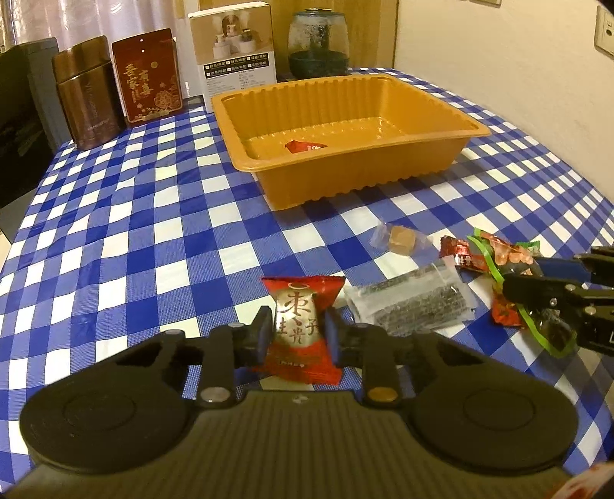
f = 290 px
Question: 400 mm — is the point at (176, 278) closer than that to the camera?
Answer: Yes.

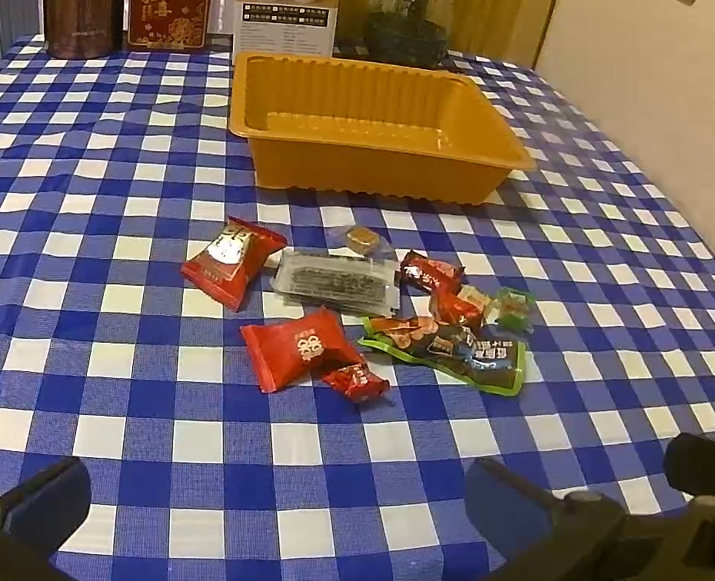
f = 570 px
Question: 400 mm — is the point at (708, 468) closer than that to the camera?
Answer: Yes.

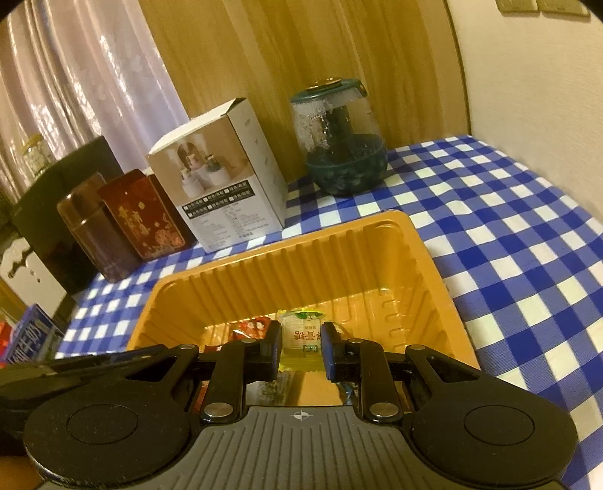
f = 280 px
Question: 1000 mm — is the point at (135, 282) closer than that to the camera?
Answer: Yes.

